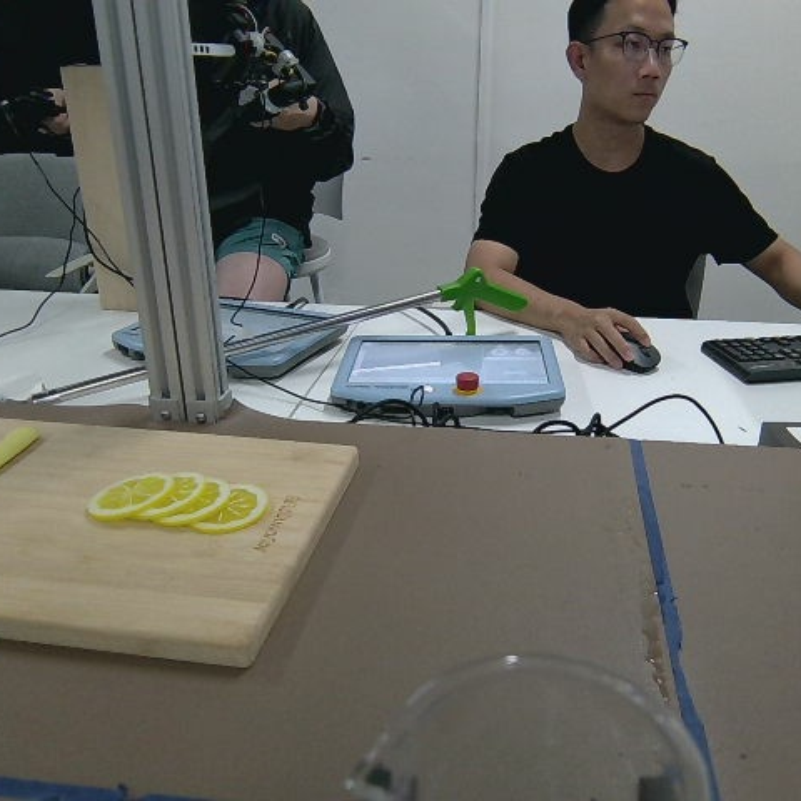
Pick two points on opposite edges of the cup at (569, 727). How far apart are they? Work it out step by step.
Real size: about 15.1 cm
Endpoints: (386, 727), (685, 727)
Apparent size = 685 - 386 = 299 px
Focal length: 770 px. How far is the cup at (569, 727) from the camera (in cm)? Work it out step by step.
Distance = focal length * real size / apparent size = 770 * 15.1 / 299 = 38.9 cm
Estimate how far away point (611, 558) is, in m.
0.529
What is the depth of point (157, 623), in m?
0.436
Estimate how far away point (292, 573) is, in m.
0.486
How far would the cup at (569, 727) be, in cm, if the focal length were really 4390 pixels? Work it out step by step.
Distance = focal length * real size / apparent size = 4390 * 15.1 / 299 = 221.7 cm
